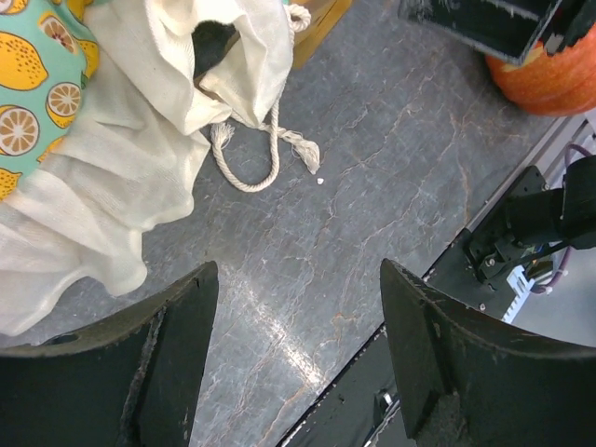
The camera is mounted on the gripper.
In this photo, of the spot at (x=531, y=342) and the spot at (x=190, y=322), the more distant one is the spot at (x=190, y=322).
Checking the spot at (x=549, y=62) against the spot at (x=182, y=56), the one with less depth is the spot at (x=182, y=56).
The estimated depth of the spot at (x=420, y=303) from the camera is 0.100 m.
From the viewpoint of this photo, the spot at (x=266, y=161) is 0.336 m away.
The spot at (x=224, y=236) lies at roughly 0.307 m from the camera.
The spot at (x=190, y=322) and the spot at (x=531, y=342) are 0.089 m apart.
